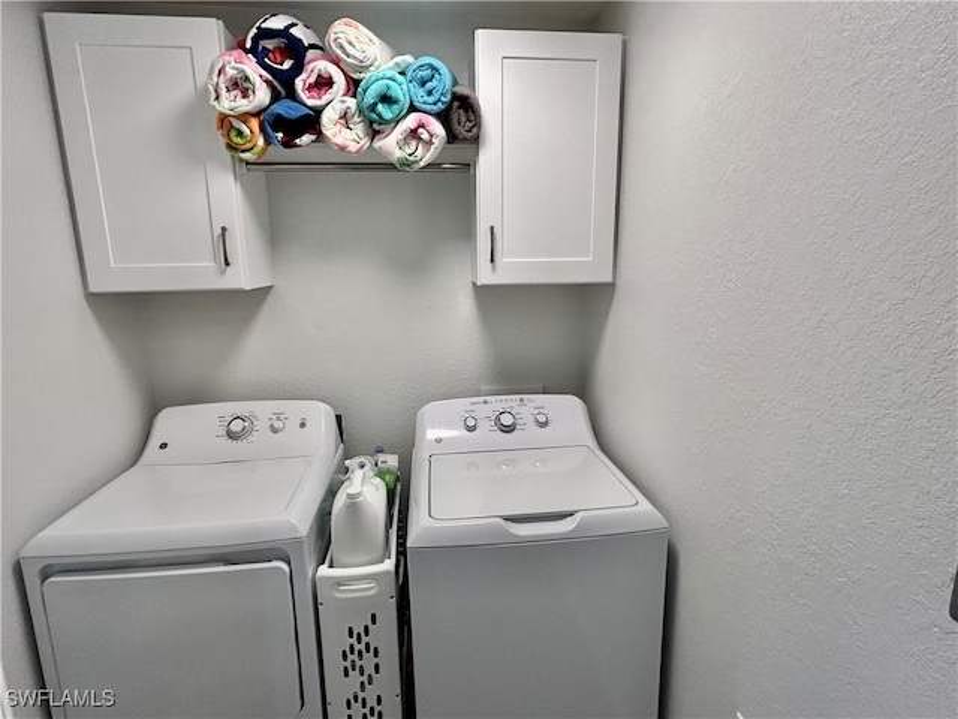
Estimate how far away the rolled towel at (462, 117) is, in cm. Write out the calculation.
Edges: (462, 85), (462, 142)
Actual size ≈ 17.0 cm
Size in pixels = 142 − 85 = 57 px
Focal length ≈ 490 px
Distance from the camera = focal length × actual size / size in pixels = 490 × 17.0 / 57 = 146.1 cm
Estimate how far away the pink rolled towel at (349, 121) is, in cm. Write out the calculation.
Edges: (346, 96), (346, 153)
Actual size ≈ 16.7 cm
Size in pixels = 153 − 96 = 57 px
Distance from the camera = focal length × actual size / size in pixels = 490 × 16.7 / 57 = 143.6 cm
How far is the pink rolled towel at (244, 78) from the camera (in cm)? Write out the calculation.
Edges: (207, 87), (280, 88)
Actual size ≈ 19.8 cm
Size in pixels = √((280 − 207)² + (88 − 87)²) = 73 px
Distance from the camera = focal length × actual size / size in pixels = 490 × 19.8 / 73 = 132.9 cm
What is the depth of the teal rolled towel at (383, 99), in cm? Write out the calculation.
Edges: (384, 67), (383, 124)
Actual size ≈ 16.4 cm
Size in pixels = √((384 − 383)² + (124 − 67)²) = 57 px
Distance from the camera = focal length × actual size / size in pixels = 490 × 16.4 / 57 = 141.0 cm
